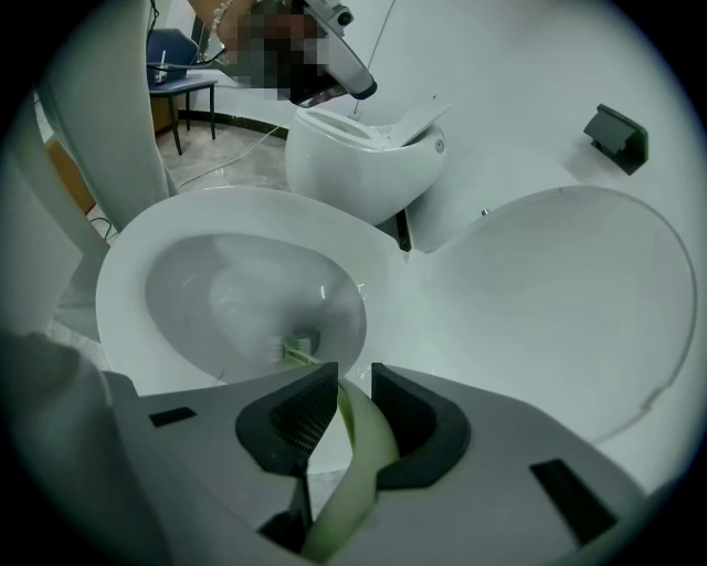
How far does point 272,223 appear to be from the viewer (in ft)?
0.739

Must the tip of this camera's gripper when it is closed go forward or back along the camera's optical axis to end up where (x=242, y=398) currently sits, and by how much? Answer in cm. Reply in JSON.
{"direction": "back", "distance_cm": 5.2}

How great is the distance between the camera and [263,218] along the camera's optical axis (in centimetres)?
21.8

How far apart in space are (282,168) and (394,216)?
0.817m

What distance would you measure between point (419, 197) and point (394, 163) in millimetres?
509

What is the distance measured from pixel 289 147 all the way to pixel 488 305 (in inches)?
33.25

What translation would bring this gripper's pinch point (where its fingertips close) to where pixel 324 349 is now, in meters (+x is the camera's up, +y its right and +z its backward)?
(-0.114, -0.070, -0.291)

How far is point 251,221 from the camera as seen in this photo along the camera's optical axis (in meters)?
0.211

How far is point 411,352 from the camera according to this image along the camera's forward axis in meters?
0.234

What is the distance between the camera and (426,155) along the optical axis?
495mm

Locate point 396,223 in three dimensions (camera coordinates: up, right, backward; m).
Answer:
(0.414, 0.286, -1.110)

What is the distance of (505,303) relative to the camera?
189mm

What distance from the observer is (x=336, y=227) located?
0.259 m

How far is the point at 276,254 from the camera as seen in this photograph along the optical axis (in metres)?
0.281

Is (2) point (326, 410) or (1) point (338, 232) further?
(1) point (338, 232)

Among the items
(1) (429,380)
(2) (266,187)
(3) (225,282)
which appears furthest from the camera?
(2) (266,187)

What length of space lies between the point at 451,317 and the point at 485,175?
72.1 centimetres

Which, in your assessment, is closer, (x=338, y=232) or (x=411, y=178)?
(x=338, y=232)

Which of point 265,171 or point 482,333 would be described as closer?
point 482,333

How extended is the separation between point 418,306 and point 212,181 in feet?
3.571

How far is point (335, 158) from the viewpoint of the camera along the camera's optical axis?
52.3 cm

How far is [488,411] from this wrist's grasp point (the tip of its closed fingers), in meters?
0.086

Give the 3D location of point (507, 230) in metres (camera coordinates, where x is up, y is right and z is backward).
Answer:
(0.085, 0.246, -0.207)

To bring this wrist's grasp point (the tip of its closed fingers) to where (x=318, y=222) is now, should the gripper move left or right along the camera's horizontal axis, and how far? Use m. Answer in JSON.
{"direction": "left", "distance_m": 0.050}

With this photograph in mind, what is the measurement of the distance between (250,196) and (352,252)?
7.13 inches

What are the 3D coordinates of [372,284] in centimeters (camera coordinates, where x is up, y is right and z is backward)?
(-0.2, 2.8, -26.4)

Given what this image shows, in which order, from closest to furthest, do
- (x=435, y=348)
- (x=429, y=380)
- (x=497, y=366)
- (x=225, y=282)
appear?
(x=429, y=380)
(x=497, y=366)
(x=435, y=348)
(x=225, y=282)
